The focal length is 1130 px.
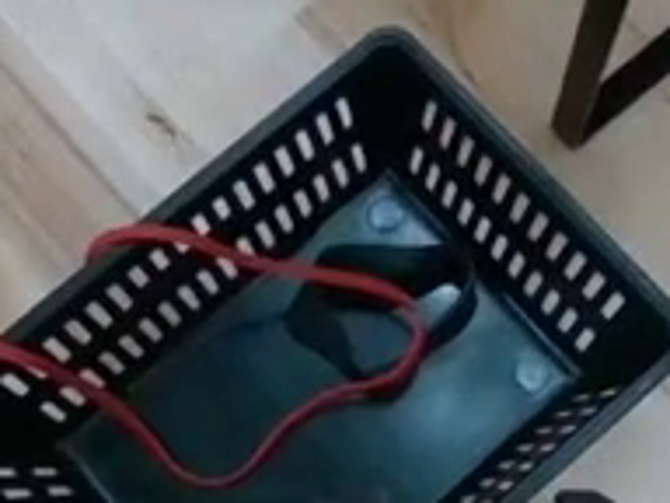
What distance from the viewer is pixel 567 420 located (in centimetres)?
28.9

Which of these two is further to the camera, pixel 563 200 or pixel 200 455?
pixel 200 455

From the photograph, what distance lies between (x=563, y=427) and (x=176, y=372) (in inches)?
4.38

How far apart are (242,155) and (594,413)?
107 mm

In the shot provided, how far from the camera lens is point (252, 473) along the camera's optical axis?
0.31 metres

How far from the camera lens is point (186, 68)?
0.35 m

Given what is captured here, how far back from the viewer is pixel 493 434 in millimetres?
311

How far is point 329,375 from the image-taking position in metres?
0.32

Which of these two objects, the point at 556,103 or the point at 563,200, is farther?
the point at 556,103

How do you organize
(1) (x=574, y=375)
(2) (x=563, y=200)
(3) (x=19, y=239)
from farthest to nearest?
(3) (x=19, y=239), (1) (x=574, y=375), (2) (x=563, y=200)

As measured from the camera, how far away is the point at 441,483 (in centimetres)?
30.8

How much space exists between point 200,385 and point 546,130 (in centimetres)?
12.7

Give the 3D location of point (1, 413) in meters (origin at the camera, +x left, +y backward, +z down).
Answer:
(0.085, -0.288, 0.042)

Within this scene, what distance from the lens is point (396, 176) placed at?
0.33 meters

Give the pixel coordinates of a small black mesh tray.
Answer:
(298, 389)

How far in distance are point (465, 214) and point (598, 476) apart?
0.08m

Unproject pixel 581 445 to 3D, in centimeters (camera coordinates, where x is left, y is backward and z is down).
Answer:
(-5.6, -25.6, 4.5)

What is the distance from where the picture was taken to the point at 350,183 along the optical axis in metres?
0.33
